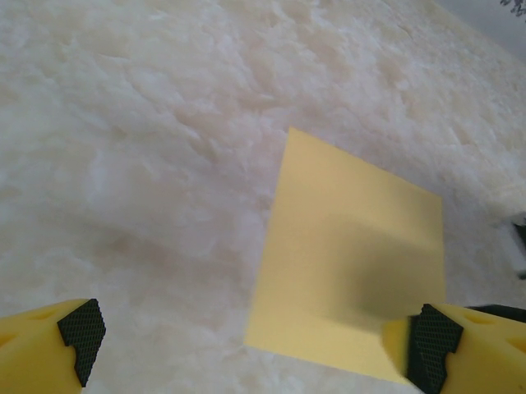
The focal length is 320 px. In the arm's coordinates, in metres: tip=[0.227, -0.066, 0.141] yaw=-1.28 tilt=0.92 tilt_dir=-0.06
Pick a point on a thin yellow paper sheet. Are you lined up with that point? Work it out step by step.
Thin yellow paper sheet: pixel (353, 254)
Spot straight below the gripper: (174, 325)
Error right in the image ≈ 0.147 m
Error up in the image ≈ 0.059 m
Image right, in the arm's axes = (cos(yaw), sin(yaw)) = (cos(-1.28), sin(-1.28)) = (0.287, -0.958)
Image up, in the arm's axes = (-sin(yaw), cos(yaw)) = (0.958, 0.287)
Move = error right * image right + error up * image up = 0.147 * (0.287, -0.958) + 0.059 * (0.958, 0.287) = (0.099, -0.124) m
Target = tip + move = (0.227, -0.066) + (0.099, -0.124) = (0.326, -0.190) m
Length of the move = sqrt(0.099^2 + (-0.124)^2) = 0.159 m
Lined up (within 0.02 m)? 0.159 >= 0.02, so no
